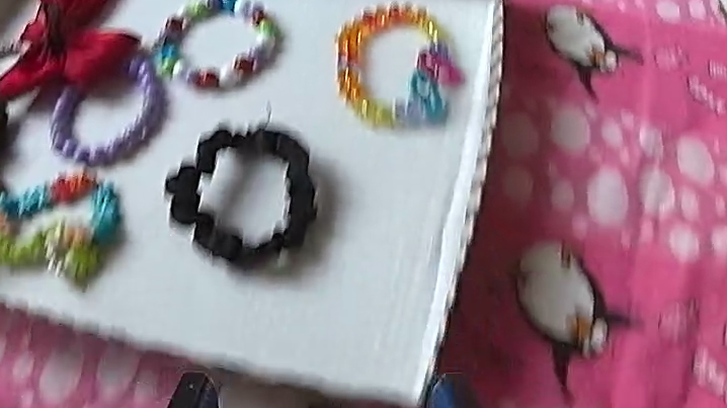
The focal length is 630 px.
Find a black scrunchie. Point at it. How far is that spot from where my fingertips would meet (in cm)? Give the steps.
Where the fingertips would meet: pixel (319, 404), depth ≈ 12.9 cm
Black scrunchie: pixel (215, 239), depth ≈ 24.2 cm
Ahead = object depth − fingertip depth = 24.2 − 12.9 = 11.3 cm
Right of the fingertips ≈ -4.0 cm
Down from the fingertips ≈ -3.4 cm
Total distance = √(ahead² + right² + down²) = √(11.3² + (-4.0)² + (-3.4)²) = 12.5 cm
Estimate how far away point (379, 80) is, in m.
0.285
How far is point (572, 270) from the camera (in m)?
0.223
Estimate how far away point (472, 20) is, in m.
0.297
